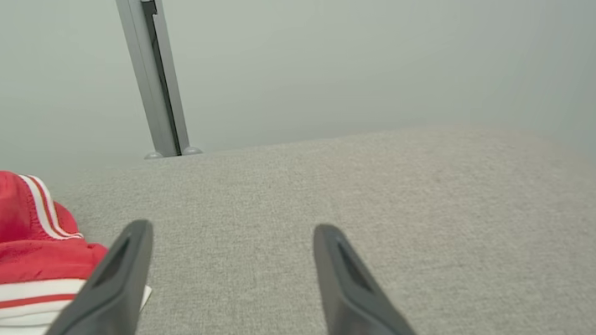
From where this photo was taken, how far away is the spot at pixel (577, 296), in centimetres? 23.5cm
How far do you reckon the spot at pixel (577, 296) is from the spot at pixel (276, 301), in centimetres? 16.3cm
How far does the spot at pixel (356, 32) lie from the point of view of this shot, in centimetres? 67.0cm
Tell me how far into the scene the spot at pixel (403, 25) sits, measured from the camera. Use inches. 26.6in
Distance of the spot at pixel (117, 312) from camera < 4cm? No
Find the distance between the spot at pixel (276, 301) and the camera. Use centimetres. 22.6cm
